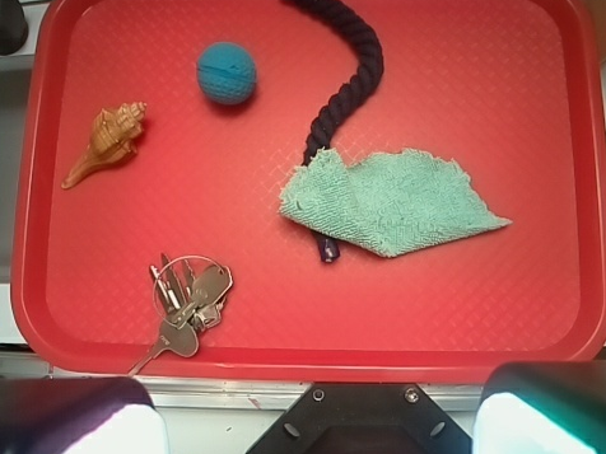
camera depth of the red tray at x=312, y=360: 0.275 m
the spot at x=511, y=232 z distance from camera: 0.293 m
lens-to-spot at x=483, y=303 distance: 0.286 m
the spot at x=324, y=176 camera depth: 0.282 m
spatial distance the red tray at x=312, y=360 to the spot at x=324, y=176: 0.123 m
